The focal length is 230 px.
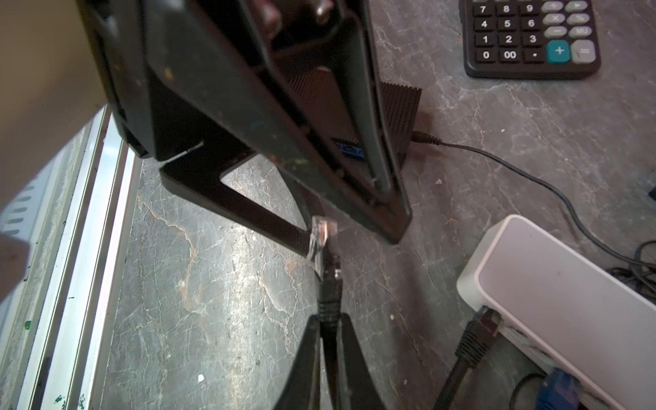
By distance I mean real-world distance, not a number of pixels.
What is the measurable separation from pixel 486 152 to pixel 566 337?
0.410 ft

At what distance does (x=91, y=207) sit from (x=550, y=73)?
0.46 metres

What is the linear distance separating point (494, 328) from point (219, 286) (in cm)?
19.9

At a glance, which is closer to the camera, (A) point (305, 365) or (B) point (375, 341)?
(A) point (305, 365)

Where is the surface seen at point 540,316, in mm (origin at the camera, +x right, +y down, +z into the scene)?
(132, 67, 140)

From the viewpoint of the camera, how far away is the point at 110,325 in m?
0.19

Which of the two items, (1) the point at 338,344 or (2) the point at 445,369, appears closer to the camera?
(1) the point at 338,344

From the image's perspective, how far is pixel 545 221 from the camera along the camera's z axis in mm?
185

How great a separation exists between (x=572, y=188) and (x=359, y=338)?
0.21 metres

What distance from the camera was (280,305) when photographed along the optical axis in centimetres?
18.2

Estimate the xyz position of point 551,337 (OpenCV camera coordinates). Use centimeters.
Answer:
(13.4, 7.6, 13.5)

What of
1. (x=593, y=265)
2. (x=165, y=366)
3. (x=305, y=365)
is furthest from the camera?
(x=165, y=366)

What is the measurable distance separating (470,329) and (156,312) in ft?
0.77

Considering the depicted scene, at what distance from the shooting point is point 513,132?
0.21 meters

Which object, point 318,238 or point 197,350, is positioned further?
point 197,350

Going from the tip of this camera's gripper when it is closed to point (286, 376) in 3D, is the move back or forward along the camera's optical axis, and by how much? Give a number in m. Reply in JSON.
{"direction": "forward", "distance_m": 0.072}

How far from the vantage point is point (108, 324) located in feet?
0.62

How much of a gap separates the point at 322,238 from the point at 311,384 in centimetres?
4.1

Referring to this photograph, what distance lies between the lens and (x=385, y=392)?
15.8cm

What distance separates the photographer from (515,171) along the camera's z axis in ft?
0.60

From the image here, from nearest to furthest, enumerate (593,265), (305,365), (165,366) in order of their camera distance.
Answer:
1. (305,365)
2. (593,265)
3. (165,366)

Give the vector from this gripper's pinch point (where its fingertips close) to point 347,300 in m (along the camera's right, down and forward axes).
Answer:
(0.019, 0.023, 0.085)

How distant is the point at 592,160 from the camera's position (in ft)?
0.65

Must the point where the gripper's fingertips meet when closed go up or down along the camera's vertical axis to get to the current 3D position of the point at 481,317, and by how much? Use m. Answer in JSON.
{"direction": "down", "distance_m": 0.020}

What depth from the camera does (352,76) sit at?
8.0 cm

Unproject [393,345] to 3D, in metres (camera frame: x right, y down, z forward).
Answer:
(0.050, 0.099, 0.167)

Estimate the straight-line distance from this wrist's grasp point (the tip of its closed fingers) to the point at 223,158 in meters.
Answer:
0.08
